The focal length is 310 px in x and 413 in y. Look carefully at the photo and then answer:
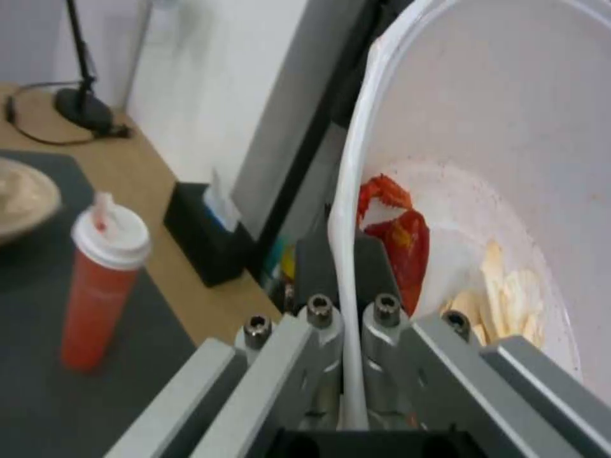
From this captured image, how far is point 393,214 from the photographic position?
0.188 m

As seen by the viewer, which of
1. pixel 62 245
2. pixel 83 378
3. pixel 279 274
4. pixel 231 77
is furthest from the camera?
pixel 279 274

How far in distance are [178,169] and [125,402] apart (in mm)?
619

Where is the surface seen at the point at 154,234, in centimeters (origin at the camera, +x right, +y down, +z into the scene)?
(-37.4, 1.3, 76.1)

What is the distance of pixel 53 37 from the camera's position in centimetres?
115.9

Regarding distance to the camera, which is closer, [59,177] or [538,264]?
[538,264]

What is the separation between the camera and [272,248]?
1.135m

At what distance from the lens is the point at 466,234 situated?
20.2 centimetres

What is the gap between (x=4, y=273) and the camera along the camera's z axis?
503 mm

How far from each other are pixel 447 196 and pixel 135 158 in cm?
95.3

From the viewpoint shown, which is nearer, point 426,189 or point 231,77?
point 426,189

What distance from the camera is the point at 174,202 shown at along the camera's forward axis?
766 millimetres

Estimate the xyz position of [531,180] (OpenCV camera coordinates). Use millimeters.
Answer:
(146, -23, 199)

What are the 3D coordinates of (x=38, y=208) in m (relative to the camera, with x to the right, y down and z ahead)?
(-0.483, -0.025, 0.551)

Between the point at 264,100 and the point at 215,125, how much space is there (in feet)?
0.589

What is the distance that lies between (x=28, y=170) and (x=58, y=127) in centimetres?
30.8

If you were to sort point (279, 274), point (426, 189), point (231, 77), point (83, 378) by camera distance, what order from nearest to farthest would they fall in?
point (426, 189) < point (83, 378) < point (231, 77) < point (279, 274)

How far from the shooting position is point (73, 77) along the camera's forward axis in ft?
3.782

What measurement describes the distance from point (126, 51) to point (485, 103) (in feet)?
3.800

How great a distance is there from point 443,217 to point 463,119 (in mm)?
48

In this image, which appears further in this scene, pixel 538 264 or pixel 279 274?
pixel 279 274

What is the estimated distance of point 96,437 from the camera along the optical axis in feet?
1.422

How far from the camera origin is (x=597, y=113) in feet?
0.567
